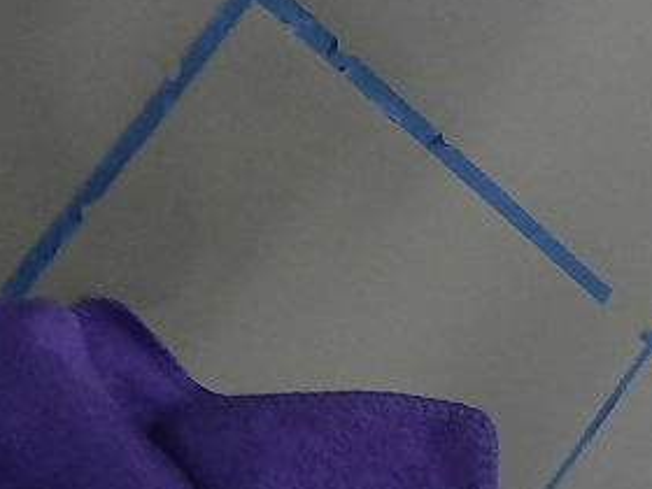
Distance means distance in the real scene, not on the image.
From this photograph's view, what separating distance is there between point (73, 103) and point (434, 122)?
16.8 cm

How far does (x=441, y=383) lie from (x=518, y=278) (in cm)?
6.8

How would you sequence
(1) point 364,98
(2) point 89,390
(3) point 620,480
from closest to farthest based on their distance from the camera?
(2) point 89,390 < (1) point 364,98 < (3) point 620,480

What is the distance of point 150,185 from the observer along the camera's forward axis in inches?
16.25

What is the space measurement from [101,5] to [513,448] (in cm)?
37.7

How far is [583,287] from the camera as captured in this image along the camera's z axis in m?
0.603

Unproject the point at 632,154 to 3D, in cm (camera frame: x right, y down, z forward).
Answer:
(16.6, -4.8, 57.5)

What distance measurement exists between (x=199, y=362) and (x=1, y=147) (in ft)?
0.442

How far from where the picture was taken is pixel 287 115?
434 mm

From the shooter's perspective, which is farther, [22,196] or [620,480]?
[620,480]

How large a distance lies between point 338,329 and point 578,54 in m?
0.176

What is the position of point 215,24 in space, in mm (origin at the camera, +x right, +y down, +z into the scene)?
(-40, -81, 397)

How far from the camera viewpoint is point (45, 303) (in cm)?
39.7

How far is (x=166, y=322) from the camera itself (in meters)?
0.446

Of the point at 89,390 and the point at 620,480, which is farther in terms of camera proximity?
the point at 620,480

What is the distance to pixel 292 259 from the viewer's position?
0.469 meters

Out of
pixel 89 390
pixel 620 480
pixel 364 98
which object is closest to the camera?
pixel 89 390

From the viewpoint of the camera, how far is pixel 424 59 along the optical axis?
0.462m

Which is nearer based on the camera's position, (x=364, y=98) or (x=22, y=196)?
(x=22, y=196)

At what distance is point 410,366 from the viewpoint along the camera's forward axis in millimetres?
546

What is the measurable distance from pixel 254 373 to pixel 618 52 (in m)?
0.240

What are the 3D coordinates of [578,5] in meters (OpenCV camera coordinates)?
(0.120, -0.113, 0.501)

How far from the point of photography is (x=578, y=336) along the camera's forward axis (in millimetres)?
620
